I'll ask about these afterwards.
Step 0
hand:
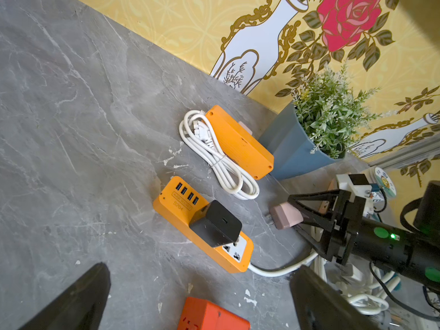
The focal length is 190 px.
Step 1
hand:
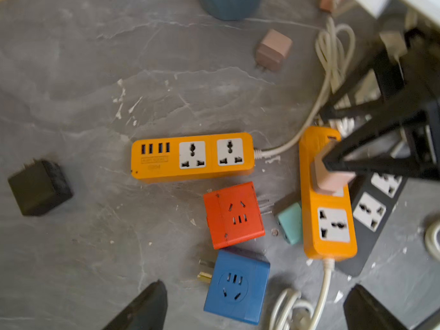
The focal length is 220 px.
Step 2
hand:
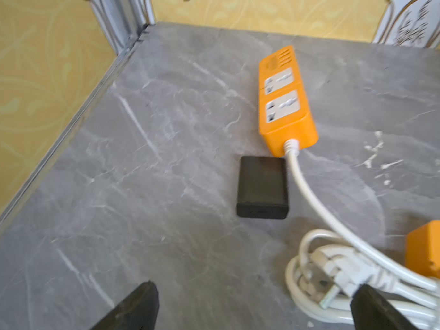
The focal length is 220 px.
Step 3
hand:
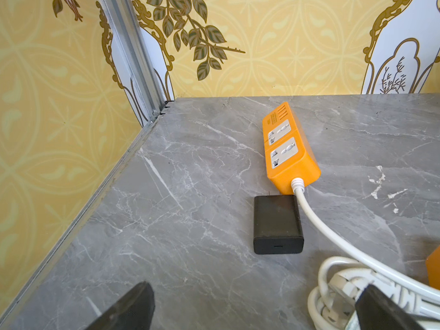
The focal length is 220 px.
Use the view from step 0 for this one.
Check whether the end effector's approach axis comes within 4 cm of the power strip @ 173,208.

Nope.

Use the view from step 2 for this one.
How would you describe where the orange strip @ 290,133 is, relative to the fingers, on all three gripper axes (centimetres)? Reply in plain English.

Head 3.7 cm to the right, 2.8 cm up and 13.6 cm forward.

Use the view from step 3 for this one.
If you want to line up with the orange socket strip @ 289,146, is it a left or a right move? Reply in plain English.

Should be right.

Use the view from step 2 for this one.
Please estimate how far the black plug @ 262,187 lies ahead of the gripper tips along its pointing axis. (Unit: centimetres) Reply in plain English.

About 10.6 cm along the axis.

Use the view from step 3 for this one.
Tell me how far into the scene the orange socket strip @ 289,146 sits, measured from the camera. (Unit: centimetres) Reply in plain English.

About 25.0 cm.

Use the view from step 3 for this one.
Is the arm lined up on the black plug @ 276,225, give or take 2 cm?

Nope.

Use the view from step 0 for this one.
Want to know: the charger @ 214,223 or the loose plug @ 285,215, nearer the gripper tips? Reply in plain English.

The charger, it's closer.

